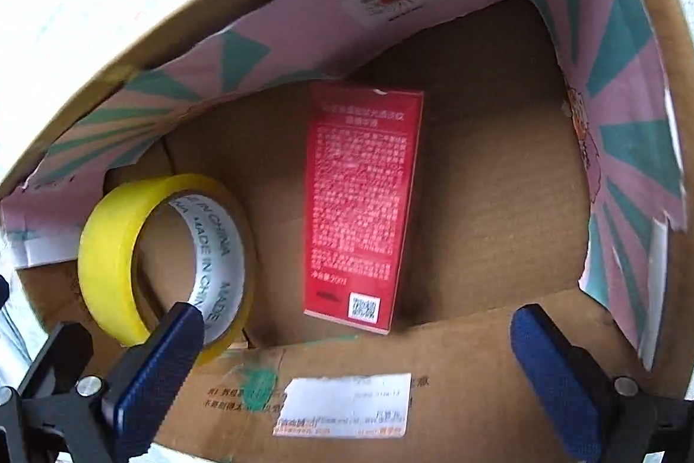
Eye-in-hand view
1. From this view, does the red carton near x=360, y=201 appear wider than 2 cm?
Yes.
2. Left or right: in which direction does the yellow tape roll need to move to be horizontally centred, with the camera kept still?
right
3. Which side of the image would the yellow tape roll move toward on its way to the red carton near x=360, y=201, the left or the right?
right
